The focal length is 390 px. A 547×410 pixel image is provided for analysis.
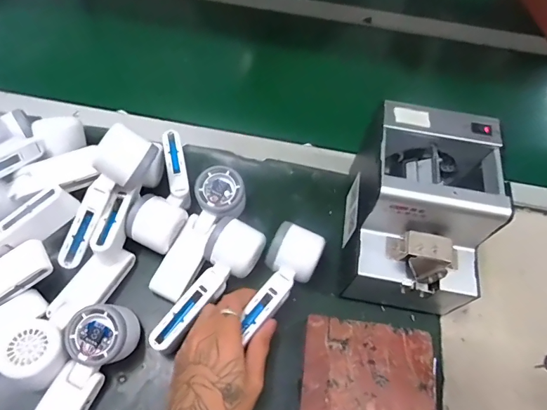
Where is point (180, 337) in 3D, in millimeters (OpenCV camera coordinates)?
(-93, 133, 386)

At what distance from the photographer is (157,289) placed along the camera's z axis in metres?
0.433

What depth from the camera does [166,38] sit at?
32.19 inches

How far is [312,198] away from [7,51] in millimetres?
677

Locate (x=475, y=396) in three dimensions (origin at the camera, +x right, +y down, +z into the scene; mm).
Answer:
(214, 204, 418)

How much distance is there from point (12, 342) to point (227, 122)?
25.43 inches

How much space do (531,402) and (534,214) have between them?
0.237 m

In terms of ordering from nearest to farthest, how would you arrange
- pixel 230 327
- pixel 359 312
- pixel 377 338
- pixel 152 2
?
pixel 230 327, pixel 377 338, pixel 359 312, pixel 152 2

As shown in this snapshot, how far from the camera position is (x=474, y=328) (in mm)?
456

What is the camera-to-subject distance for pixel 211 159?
20.88 inches

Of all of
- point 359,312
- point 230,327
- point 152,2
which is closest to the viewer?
point 230,327

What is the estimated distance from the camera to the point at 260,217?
1.685 feet

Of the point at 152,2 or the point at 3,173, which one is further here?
the point at 152,2

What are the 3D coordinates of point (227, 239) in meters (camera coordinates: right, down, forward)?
(-0.052, 0.039, 0.439)

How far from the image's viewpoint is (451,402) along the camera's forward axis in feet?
1.354

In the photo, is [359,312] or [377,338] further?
[359,312]

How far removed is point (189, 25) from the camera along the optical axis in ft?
2.638

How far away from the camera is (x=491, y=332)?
45.6 cm

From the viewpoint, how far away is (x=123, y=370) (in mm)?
403

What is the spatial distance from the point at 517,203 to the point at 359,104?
0.352 m

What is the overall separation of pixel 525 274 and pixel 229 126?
636 millimetres

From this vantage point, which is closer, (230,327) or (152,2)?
(230,327)

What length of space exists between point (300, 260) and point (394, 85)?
48.9 cm
